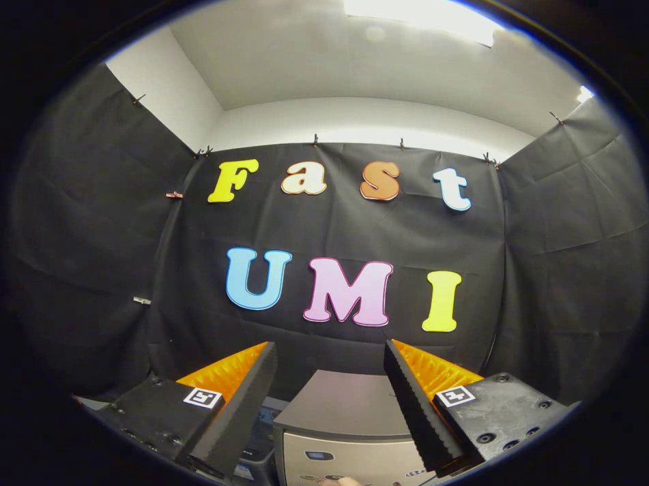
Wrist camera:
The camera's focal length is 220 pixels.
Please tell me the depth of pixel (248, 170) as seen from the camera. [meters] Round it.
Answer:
1.21 m
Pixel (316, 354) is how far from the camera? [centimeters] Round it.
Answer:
79 cm
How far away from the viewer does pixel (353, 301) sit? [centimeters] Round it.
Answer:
86 cm
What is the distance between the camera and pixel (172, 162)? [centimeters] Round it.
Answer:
110 cm
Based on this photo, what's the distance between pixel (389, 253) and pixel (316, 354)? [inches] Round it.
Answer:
22 in
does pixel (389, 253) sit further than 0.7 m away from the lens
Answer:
yes
